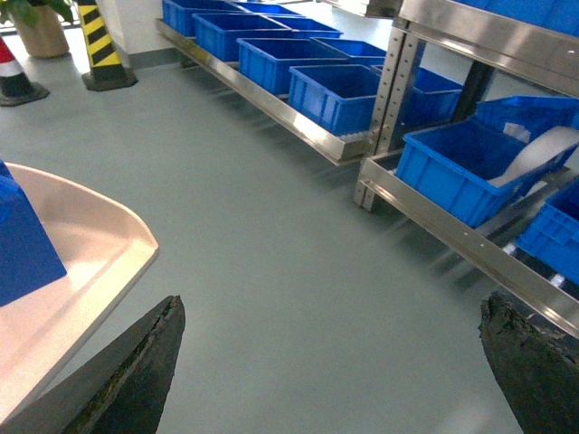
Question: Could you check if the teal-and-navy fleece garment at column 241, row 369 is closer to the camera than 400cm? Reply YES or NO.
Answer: not in the image

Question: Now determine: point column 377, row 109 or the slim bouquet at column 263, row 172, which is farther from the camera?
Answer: slim bouquet not visible

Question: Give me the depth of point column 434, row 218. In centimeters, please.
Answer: 115.5

